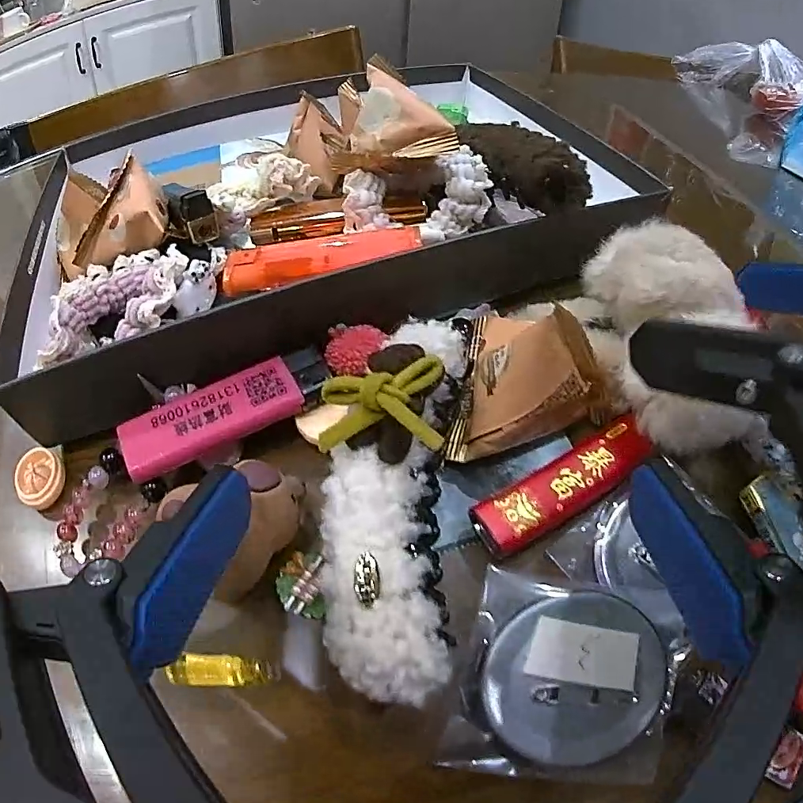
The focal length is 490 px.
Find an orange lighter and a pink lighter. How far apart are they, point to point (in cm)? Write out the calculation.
Orange lighter: at (263, 268), depth ≈ 18.0 cm
Pink lighter: at (267, 393), depth ≈ 15.4 cm
Gap in the image plane ≈ 4.6 cm
Depth gap = 18.0 − 15.4 = 2.6 cm
Total distance = √(gap in the image plane² + depth gap²) = √(4.6² + 2.6²) = 5.3 cm
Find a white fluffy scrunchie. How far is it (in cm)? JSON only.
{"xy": [386, 647], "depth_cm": 9.5}
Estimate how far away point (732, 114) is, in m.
0.503
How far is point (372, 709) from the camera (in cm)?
10.5
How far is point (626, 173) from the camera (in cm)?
24.8
